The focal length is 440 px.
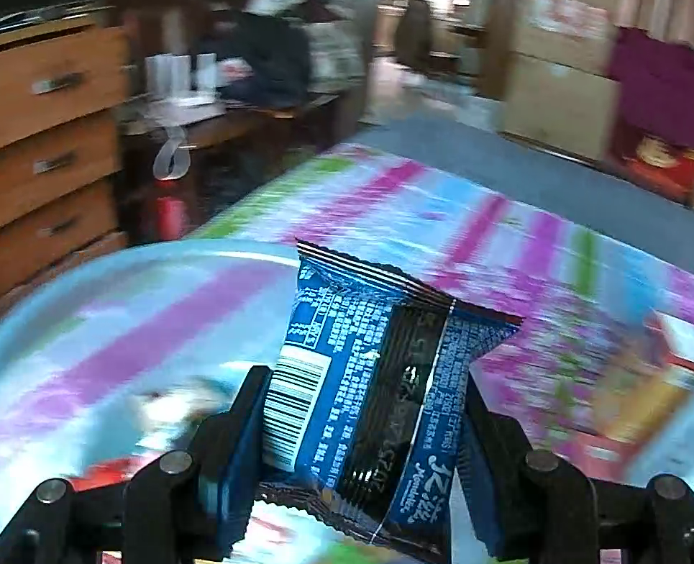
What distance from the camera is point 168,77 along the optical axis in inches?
48.88

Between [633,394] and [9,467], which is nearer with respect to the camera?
[9,467]

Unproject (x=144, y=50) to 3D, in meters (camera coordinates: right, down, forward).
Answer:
(-0.706, -0.783, 1.251)

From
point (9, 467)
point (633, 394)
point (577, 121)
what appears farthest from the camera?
point (577, 121)

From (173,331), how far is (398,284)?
15.05 inches

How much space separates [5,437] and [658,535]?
43.3 cm

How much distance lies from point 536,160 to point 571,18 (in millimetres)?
757

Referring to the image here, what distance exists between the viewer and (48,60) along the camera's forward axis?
0.630 meters

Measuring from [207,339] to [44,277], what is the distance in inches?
31.55

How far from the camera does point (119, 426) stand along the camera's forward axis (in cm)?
33.3

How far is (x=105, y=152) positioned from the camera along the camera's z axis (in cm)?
91.3

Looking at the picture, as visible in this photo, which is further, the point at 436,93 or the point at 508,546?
the point at 436,93

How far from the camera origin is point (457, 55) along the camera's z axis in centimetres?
381.1

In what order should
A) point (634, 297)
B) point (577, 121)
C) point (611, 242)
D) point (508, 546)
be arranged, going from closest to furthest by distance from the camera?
point (508, 546)
point (634, 297)
point (611, 242)
point (577, 121)

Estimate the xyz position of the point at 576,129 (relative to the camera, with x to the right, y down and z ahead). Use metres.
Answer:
(0.852, -0.563, 1.416)

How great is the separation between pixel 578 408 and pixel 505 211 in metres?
0.464

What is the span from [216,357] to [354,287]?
0.341 meters

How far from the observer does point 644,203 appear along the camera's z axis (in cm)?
97.1

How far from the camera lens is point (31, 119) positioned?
2.157 ft

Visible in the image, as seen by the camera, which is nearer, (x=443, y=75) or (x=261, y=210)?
(x=261, y=210)

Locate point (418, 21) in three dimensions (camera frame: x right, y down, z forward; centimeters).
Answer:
(65.0, -243.4, 359.1)

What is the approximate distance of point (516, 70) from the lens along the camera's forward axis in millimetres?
1448

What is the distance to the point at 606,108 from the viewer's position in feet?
4.328
